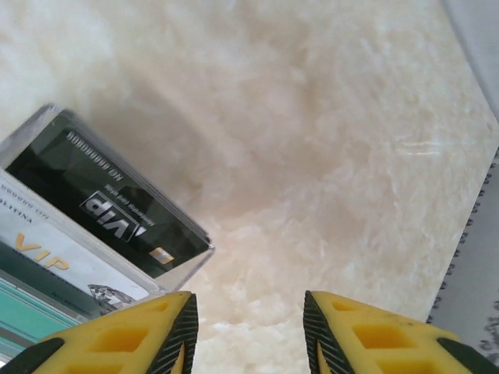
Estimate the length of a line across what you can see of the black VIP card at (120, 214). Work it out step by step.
True size ≈ 8.9 cm
Endpoints: (35, 138), (177, 265)
Apparent size = √((177 - 35)² + (265 - 138)²) = 191 px
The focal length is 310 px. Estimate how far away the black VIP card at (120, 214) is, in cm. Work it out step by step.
Depth = focal length · true size / apparent size = 310 · 8.9 / 191 = 14.4 cm
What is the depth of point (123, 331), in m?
0.07
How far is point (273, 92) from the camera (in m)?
0.25
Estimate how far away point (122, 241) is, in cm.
15.8
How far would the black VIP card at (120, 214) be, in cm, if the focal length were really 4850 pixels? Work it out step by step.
Depth = focal length · true size / apparent size = 4850 · 8.9 / 191 = 226.0 cm
